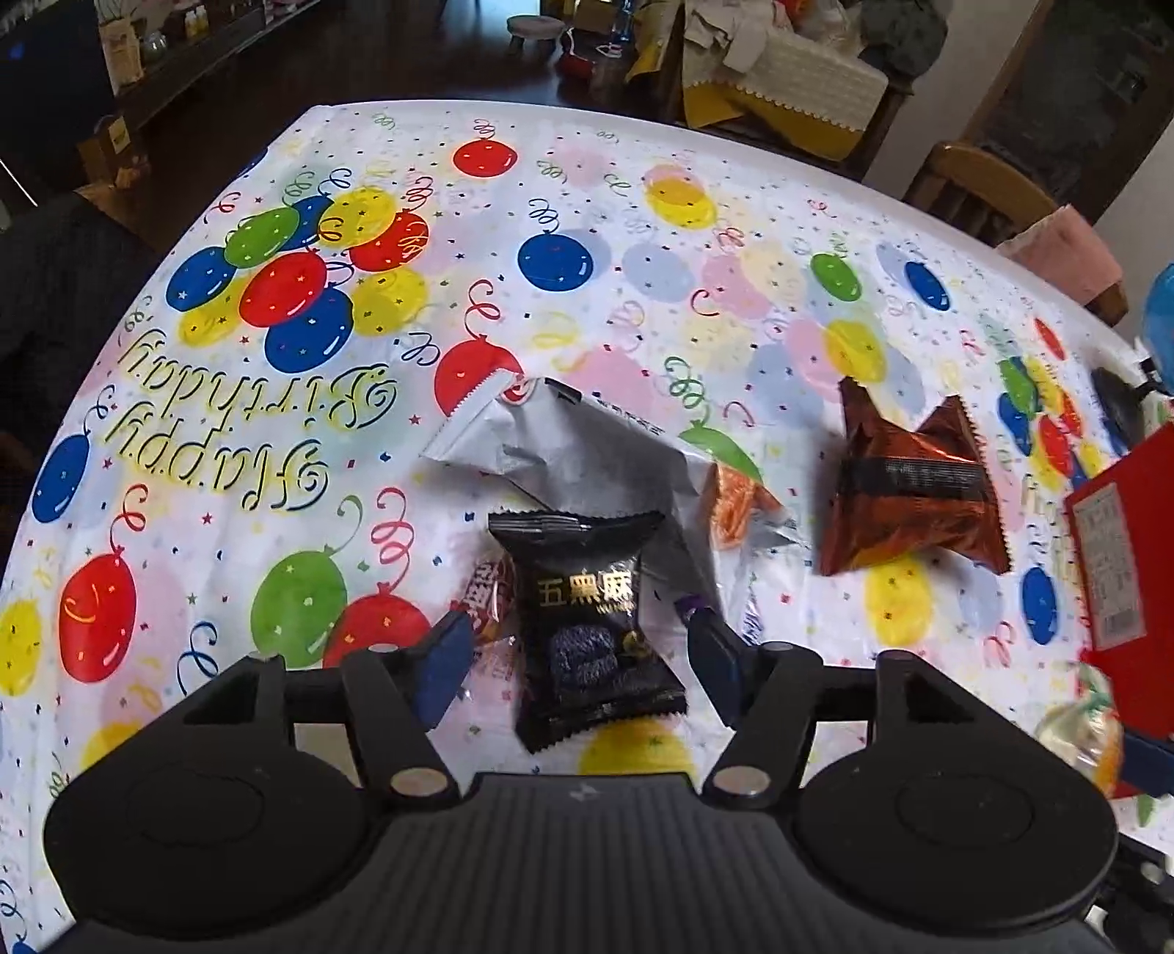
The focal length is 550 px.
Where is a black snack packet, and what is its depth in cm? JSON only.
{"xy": [593, 671], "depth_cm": 15.0}
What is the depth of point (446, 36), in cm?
201.9
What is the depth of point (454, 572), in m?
0.187
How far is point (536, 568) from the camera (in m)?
0.151
